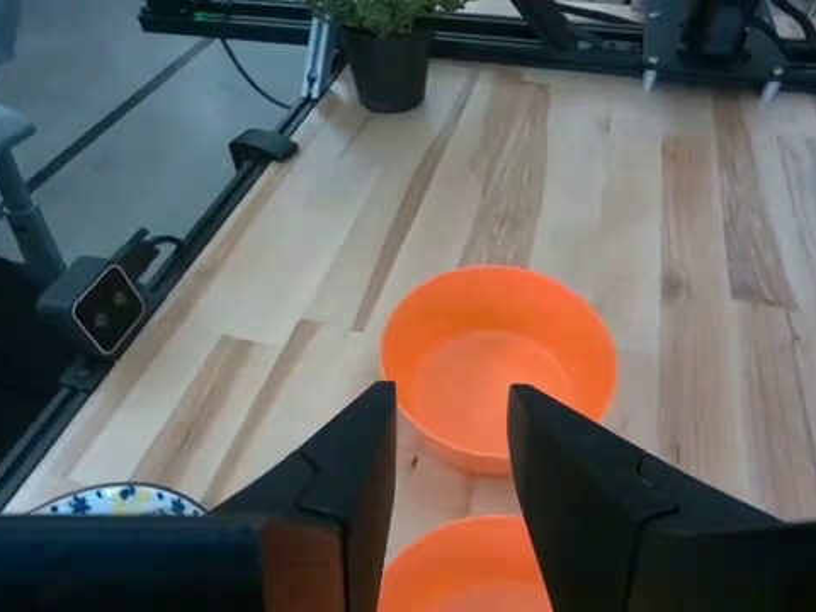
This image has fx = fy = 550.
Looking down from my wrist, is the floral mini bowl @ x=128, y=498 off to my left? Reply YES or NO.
YES.
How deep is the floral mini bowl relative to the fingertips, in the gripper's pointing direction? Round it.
Around 9 cm to go.
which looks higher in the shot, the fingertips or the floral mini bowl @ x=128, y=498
In the shot, the fingertips appear higher than the floral mini bowl @ x=128, y=498.
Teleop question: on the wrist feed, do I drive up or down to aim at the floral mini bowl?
It has to go down to point at the floral mini bowl.
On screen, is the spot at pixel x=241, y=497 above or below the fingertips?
The spot at pixel x=241, y=497 appears below the fingertips in the image.
